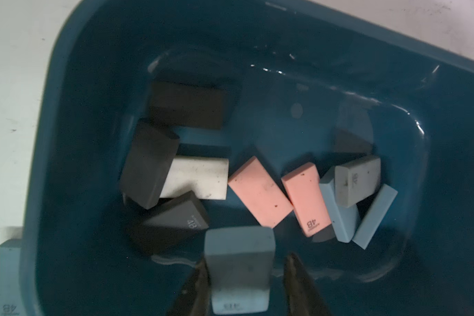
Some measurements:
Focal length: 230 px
Along the approach direction, how far must the gripper still advance to reach the white eraser @ (198, 182)?
(A) 57 mm
(B) 81 mm
(A) 57 mm

whats the distance gripper tips -> the storage box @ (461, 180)
(A) 26 mm
(B) 161 mm
(C) 48 mm
(D) 88 mm
(B) 161 mm

State the lateral offset of the white eraser @ (198, 182) with respect to the gripper tips.
(A) left: 33 mm
(B) right: 33 mm
(A) left: 33 mm

what is distance of the light blue eraser @ (239, 270) to the camera
(A) 84 mm
(B) 42 mm
(C) 10 mm
(D) 21 mm
(A) 84 mm

